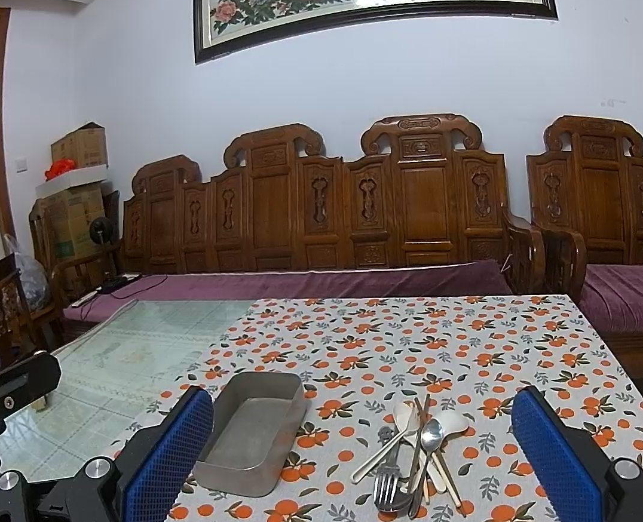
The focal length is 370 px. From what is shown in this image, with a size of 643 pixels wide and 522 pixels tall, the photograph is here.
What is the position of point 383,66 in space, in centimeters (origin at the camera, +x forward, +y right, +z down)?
(148.1, 25.8, -88.3)

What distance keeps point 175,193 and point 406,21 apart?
4.830 ft

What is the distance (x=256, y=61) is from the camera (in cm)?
165.1

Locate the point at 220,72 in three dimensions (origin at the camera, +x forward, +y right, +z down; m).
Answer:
(1.723, -0.552, -0.999)

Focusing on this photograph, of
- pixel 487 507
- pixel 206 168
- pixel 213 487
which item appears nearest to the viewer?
pixel 487 507

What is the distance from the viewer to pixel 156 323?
0.989 m

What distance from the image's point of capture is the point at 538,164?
1.334 meters

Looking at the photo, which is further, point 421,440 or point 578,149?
point 578,149

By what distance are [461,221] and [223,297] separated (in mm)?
1022

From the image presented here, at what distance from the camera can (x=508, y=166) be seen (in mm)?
1418

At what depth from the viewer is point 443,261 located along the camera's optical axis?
147.8 cm

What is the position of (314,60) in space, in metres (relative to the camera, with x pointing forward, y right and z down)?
(1.567, -0.055, -0.953)

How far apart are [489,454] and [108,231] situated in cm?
208.9

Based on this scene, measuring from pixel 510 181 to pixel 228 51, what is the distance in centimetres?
153.4

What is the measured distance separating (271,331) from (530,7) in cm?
170.4

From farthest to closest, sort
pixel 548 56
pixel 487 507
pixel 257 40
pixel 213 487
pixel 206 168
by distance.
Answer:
pixel 206 168 > pixel 257 40 > pixel 548 56 > pixel 213 487 > pixel 487 507

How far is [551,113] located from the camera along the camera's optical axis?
129.0 cm

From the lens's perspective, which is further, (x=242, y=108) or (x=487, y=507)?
(x=242, y=108)

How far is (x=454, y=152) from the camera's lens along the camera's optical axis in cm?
144.9

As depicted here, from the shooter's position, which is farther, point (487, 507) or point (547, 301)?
point (547, 301)

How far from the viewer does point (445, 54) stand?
1.379 meters

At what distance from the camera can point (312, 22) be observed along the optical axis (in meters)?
1.506

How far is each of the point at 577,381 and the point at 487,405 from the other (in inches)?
6.88
